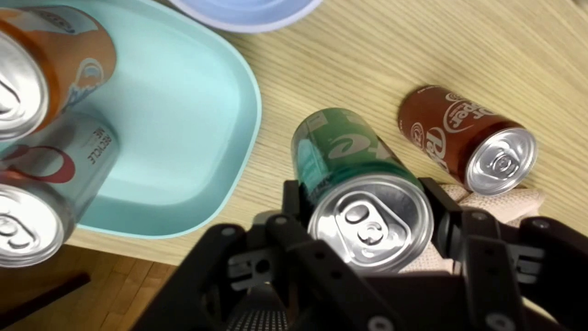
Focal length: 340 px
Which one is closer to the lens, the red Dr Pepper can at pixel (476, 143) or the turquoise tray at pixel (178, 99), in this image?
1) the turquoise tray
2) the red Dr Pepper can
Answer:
2
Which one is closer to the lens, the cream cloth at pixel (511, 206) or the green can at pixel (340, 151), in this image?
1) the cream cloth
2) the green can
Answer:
2
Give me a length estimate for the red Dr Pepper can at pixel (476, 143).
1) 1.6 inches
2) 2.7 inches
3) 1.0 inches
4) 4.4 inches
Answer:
4
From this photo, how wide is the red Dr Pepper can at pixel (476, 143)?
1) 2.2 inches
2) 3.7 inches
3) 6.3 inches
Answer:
1
